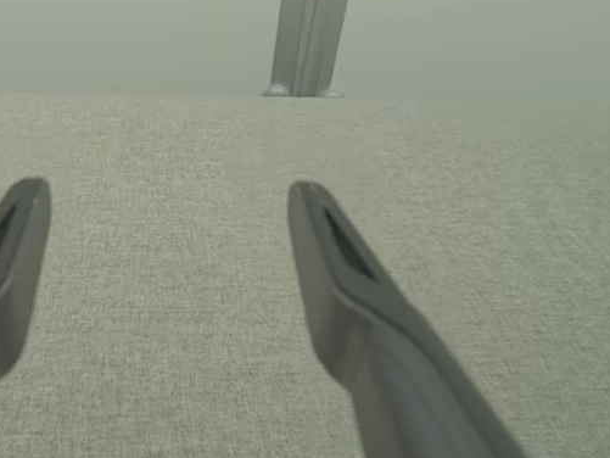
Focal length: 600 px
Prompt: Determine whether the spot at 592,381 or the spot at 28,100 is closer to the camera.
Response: The spot at 592,381.

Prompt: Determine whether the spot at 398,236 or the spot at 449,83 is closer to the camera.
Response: The spot at 398,236.

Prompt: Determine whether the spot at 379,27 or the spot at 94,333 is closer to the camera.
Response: The spot at 94,333.

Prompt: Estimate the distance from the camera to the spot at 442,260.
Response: 31.2 centimeters.

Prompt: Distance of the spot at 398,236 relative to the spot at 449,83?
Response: 54.6 centimeters.

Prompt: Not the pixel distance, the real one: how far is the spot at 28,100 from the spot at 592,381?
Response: 36.3 centimeters.

